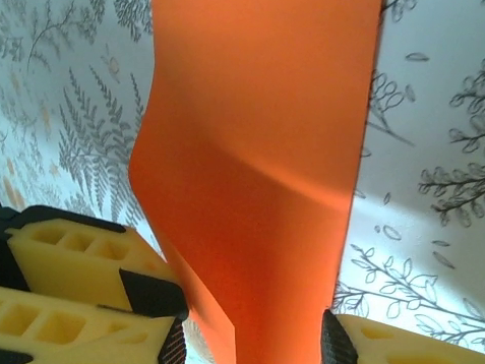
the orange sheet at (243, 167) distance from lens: 13.9 cm
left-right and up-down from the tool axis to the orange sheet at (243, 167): left: 0.3 cm, up: 1.7 cm
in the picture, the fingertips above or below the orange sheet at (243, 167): below
